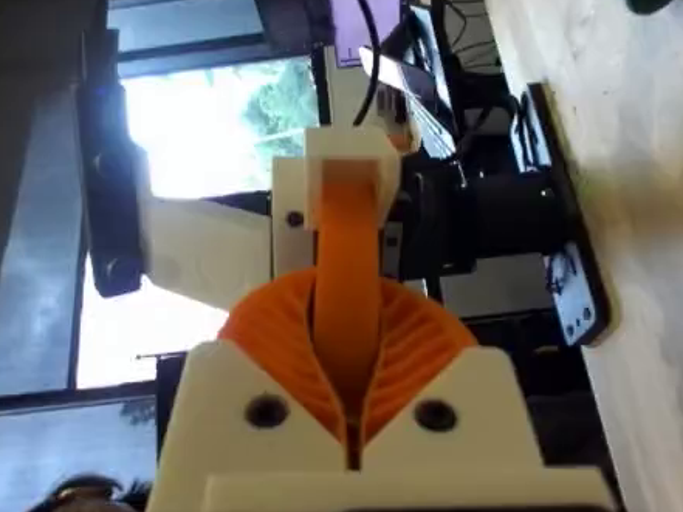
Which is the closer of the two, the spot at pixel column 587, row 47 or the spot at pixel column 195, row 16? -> The spot at pixel column 587, row 47
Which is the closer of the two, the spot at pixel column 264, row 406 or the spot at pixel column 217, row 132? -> The spot at pixel column 264, row 406
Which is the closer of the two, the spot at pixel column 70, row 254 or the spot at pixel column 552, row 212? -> The spot at pixel column 552, row 212
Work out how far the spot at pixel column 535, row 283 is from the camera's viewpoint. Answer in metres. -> 1.83 m
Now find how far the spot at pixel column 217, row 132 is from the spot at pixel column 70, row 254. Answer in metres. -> 0.73 m
